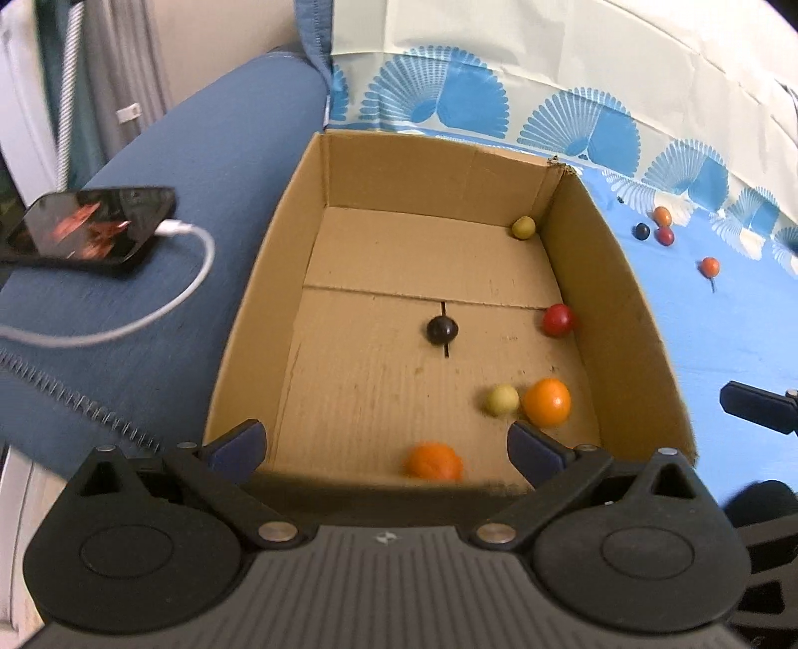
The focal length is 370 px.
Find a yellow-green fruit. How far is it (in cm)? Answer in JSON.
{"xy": [502, 400], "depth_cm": 27.5}
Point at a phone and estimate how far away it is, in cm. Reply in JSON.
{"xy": [103, 228], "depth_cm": 17.8}
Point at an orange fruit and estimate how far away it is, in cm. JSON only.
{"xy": [547, 402], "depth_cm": 25.4}
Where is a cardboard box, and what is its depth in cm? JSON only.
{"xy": [386, 230], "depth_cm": 40.0}
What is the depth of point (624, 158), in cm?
57.3
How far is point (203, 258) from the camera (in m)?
0.208
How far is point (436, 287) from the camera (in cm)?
35.8
